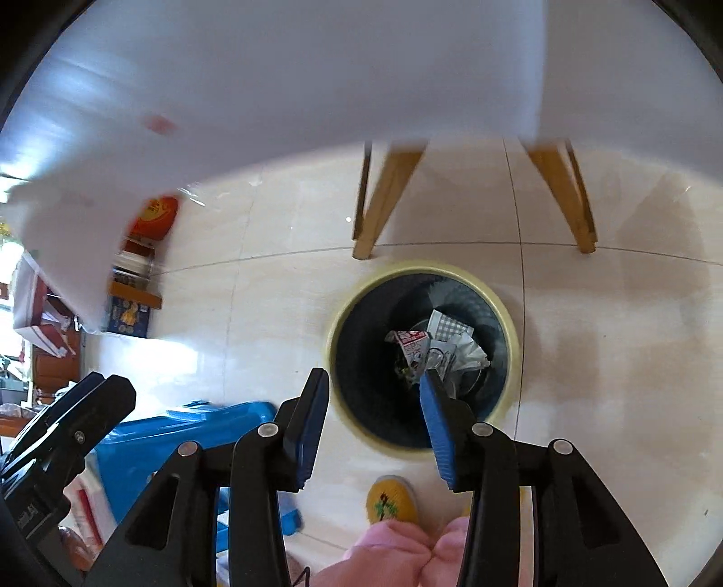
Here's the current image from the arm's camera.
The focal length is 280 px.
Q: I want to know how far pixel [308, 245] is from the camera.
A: 29.6 in
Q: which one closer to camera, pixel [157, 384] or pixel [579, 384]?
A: pixel [579, 384]
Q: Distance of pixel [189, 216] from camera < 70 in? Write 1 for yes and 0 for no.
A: 1
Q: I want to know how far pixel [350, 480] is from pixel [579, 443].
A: 22.5 in
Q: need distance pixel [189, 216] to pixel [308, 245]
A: 29.7 in
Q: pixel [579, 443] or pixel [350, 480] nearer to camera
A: pixel [579, 443]
